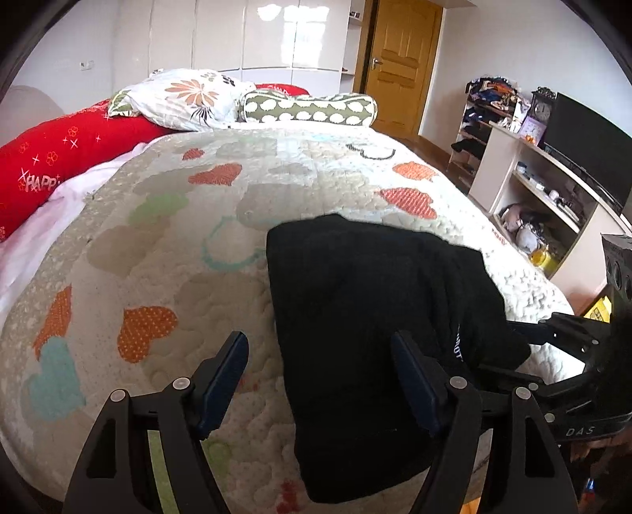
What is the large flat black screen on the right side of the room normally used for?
It is normally used for watching shows, films or other video.

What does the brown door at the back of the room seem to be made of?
The door seems to be made of wood.

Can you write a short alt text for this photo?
Black robotic grippers reach toward a folded black garment on a bed covered with a heart-patterned quilt.

Compute the depth of the green spotted bolster at (x=308, y=107) in camera coordinates. Round it.
About 26 inches.

